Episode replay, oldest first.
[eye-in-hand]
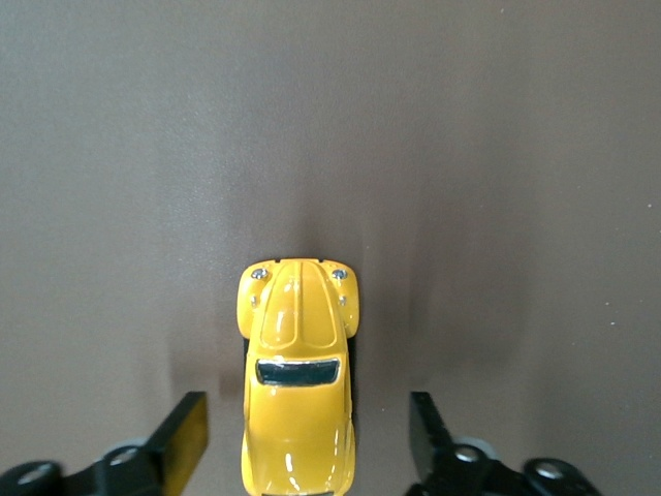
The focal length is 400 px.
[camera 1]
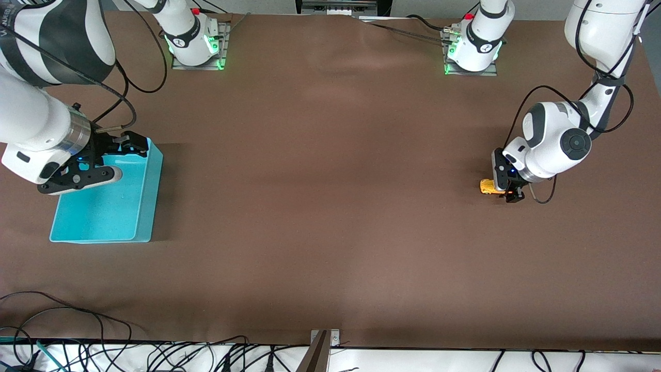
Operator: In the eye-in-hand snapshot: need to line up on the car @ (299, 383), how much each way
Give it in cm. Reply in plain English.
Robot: The lateral and vertical move bringing the gripper in line with the car @ (299, 383) is 0.2 cm left and 1.8 cm up.
